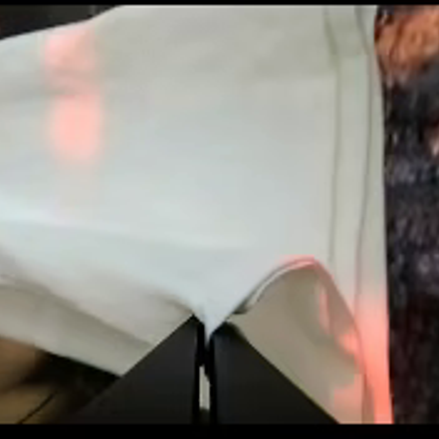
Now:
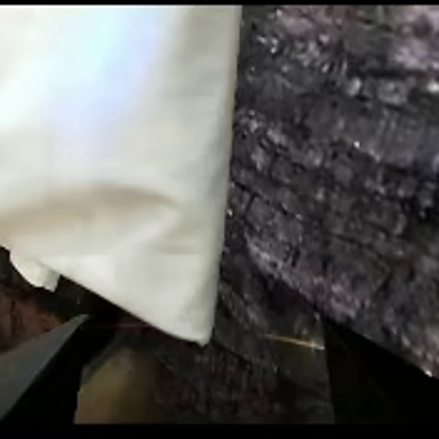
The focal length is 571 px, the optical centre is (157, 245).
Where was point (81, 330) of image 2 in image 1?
on the gripper
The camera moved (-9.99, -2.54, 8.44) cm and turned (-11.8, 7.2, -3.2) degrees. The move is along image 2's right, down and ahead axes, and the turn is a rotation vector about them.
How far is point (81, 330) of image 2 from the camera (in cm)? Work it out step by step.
Same point in image 1: it moves with the camera, so can't triangulate
Estimated depth ≈ 15.6 cm
